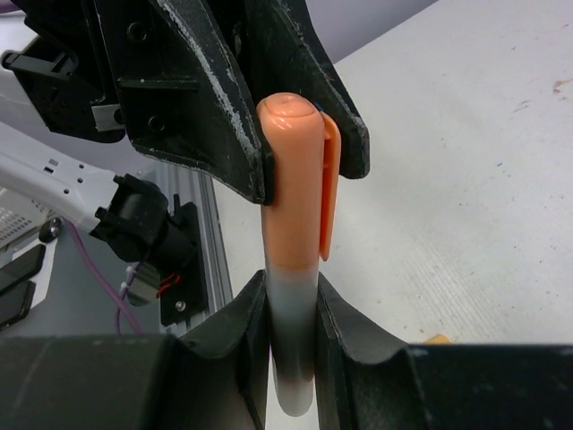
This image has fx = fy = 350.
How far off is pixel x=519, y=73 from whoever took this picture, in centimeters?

43.9 centimeters

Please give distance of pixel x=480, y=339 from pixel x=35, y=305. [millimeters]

699 millimeters

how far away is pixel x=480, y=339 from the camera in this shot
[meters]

0.305 meters

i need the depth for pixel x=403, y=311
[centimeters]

34.7 centimeters

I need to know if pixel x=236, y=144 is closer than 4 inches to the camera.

yes

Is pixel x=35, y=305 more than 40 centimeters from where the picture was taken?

yes

